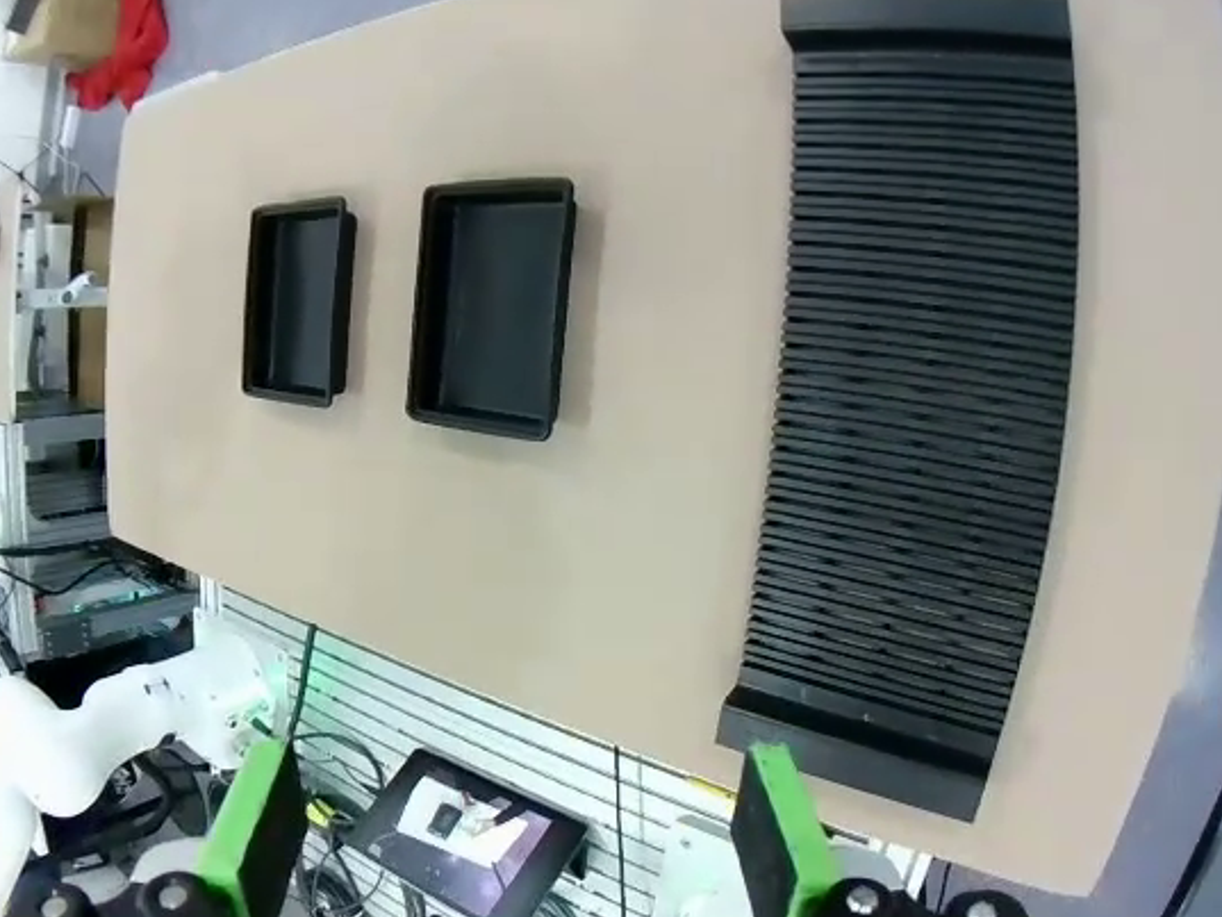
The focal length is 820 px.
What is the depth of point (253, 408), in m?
0.826
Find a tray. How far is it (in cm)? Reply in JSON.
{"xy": [494, 262], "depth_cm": 61.3}
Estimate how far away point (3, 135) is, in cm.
277.1
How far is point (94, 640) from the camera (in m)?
2.099
